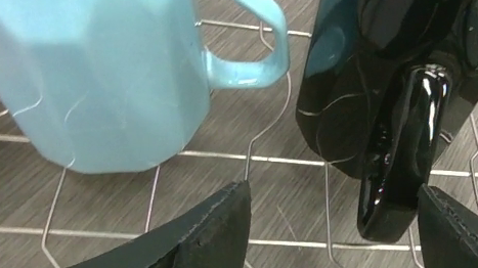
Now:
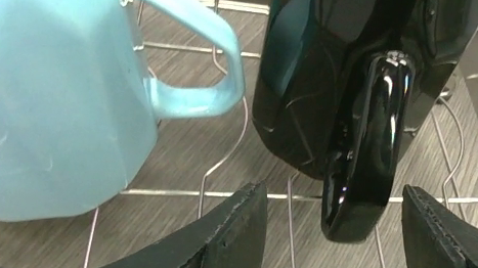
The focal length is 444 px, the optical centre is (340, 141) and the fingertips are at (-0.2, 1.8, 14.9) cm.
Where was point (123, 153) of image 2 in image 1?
[182, 119]
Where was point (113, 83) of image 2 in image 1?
[177, 55]
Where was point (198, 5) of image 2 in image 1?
out of view
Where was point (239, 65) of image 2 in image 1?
[284, 43]
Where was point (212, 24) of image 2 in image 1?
[263, 3]
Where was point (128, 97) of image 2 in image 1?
[188, 69]
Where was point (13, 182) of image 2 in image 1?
[93, 138]
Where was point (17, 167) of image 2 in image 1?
[97, 125]
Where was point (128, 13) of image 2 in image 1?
out of view
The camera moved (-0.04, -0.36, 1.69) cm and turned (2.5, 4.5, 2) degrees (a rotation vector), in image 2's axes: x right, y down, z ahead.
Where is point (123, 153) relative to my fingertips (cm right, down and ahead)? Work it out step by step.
Same point in image 1: (182, 119)
Lens distortion: small, but the shift is too small to rely on once the turn is undone
Estimated depth ≈ 16.3 cm
Right of the camera = (x - centre x) * depth / focal length = (123 - 340) * 16.3 / 444 = -8.0 cm
Down from the camera = (y - centre y) * depth / focal length = (153 - 141) * 16.3 / 444 = 0.4 cm
From the fingertips = (right, down, depth) - fingertips = (-8.0, 0.4, 16.3) - (-0.2, 1.8, 14.9) = (-7.8, -1.4, 1.4) cm
Would the fingertips close on that exact spot? no
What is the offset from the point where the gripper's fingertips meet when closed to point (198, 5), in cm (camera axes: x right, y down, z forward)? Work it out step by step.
Same point in image 1: out of view, so can't triangulate
Estimated depth ≈ 14.8 cm
Right of the camera = (x - centre x) * depth / focal length = (198 - 340) * 14.8 / 444 = -4.7 cm
Down from the camera = (y - centre y) * depth / focal length = (5 - 141) * 14.8 / 444 = -4.5 cm
From the fingertips = (right, down, depth) - fingertips = (-4.7, -4.5, 14.8) - (-0.2, 1.8, 14.9) = (-4.5, -6.3, -0.1) cm
Would the fingertips close on that exact spot? no
